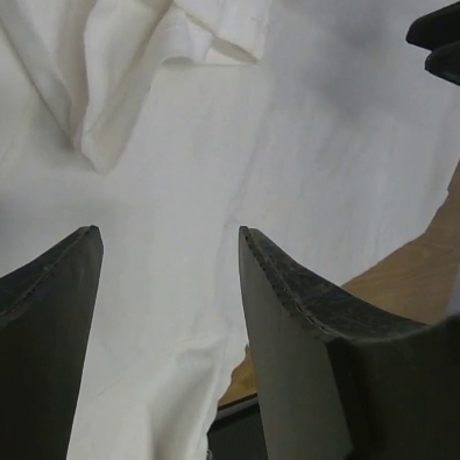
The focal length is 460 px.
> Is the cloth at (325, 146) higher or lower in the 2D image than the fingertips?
higher
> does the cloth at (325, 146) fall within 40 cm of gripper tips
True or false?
true
